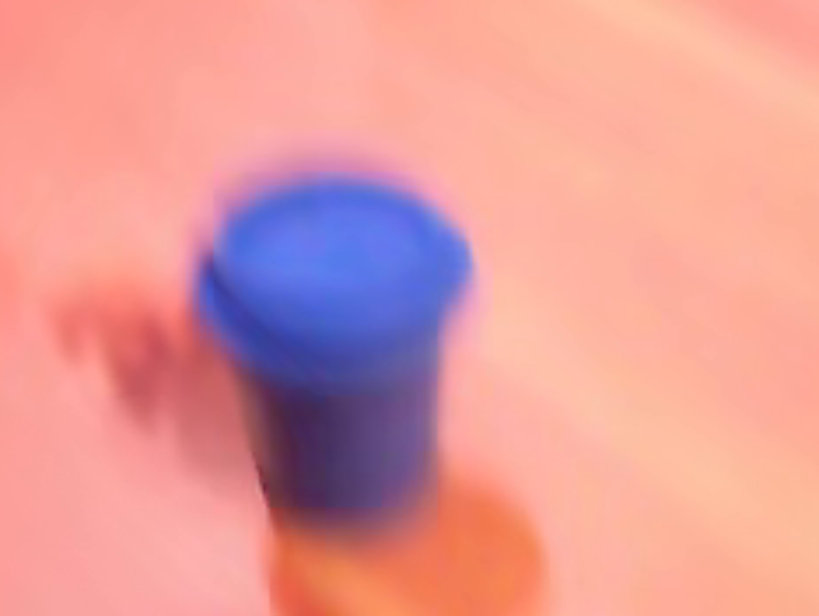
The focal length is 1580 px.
1. Give your best guess for how wide the cup at (334, 278) is.
[A] 0.076 m
[B] 0.048 m
[C] 0.030 m
C
2. Looking at this picture, how long is the cup at (334, 278)?
[A] 0.046 m
[B] 0.074 m
[C] 0.119 m
A
3. Depth estimate for the cup at (334, 278), please.
[A] 0.306 m
[B] 0.121 m
[C] 0.193 m
[D] 0.487 m
C
